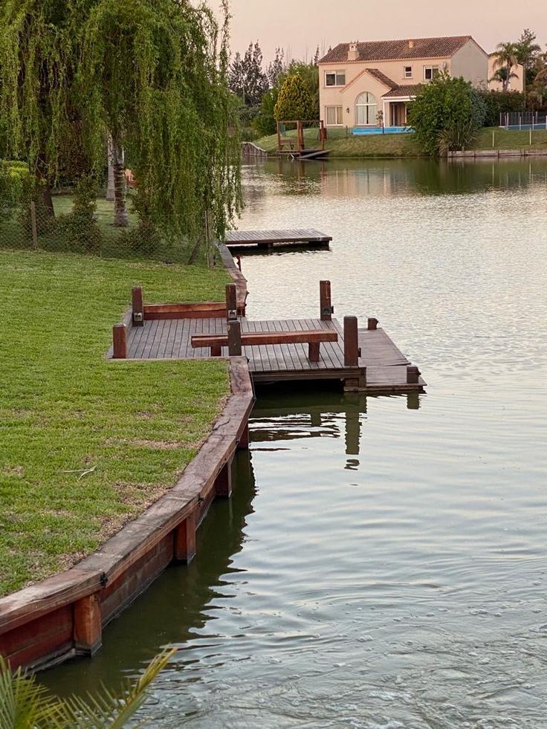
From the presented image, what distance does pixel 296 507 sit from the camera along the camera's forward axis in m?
11.4

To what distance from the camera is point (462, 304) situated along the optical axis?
22938 millimetres

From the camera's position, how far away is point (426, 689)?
7352 mm

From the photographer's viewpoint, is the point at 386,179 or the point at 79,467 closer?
the point at 79,467

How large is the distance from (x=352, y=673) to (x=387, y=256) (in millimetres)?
23804

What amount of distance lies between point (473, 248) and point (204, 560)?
76.1 ft

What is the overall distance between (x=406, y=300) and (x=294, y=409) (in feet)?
28.5

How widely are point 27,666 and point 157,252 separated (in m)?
19.2

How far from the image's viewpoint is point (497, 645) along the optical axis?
7.99 metres

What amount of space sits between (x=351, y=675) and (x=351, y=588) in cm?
156

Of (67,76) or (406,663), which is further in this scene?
(67,76)

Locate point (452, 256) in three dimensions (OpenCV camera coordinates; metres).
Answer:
(4.94, -2.98, 30.06)

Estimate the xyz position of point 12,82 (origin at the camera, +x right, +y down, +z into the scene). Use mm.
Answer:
(-5551, -5985, 23109)

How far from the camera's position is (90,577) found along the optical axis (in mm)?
7648

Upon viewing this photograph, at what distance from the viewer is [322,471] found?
12.7 meters

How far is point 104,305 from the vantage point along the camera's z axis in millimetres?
19375

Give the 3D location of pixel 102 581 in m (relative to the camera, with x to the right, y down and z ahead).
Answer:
(-1.21, 1.54, 7.71)

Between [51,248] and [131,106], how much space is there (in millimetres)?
4128

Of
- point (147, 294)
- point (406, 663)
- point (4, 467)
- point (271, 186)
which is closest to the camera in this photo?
point (406, 663)

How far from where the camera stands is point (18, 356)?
1453cm

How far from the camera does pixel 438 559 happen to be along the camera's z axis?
9.78 metres

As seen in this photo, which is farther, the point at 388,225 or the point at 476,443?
the point at 388,225

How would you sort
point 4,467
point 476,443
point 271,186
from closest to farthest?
point 4,467 → point 476,443 → point 271,186
